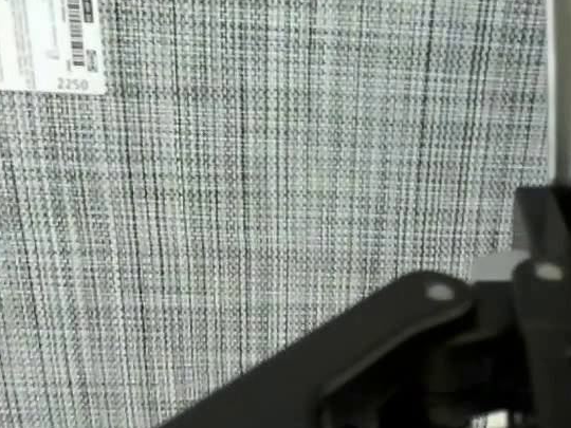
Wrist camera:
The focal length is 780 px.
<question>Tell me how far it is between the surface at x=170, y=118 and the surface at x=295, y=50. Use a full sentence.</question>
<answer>The straight-line distance between the surface at x=170, y=118 and the surface at x=295, y=50 is 60 mm.</answer>
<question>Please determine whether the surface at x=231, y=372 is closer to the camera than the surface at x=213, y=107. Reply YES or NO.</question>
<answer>NO</answer>
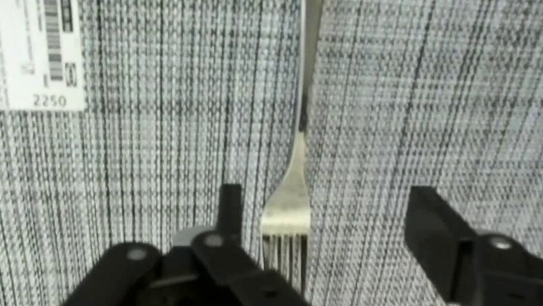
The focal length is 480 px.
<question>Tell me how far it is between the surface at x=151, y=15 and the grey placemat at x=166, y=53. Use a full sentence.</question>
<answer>The straight-line distance between the surface at x=151, y=15 and the grey placemat at x=166, y=53 is 14 mm.</answer>
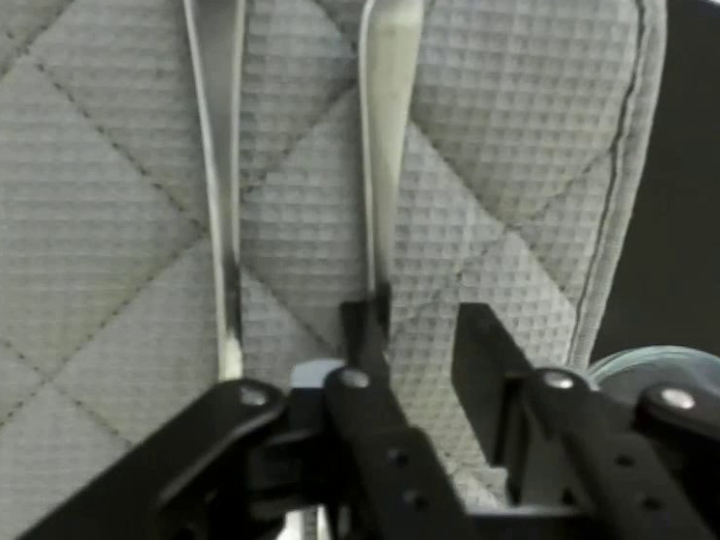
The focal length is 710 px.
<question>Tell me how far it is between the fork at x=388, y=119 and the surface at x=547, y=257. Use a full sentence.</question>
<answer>The straight-line distance between the fork at x=388, y=119 and the surface at x=547, y=257 is 57 mm.</answer>
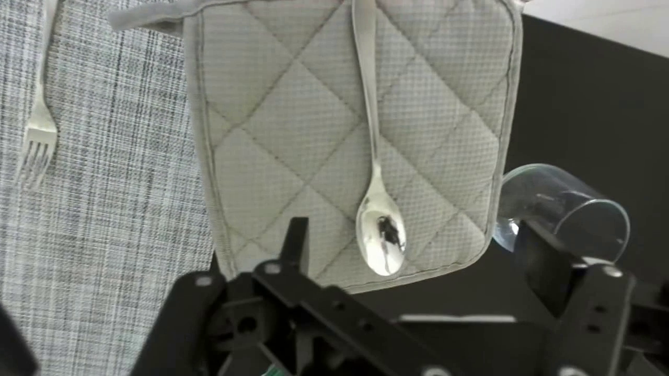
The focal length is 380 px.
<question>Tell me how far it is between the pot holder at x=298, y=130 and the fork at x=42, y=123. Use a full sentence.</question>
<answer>The straight-line distance between the pot holder at x=298, y=130 and the fork at x=42, y=123 is 225 mm.</answer>
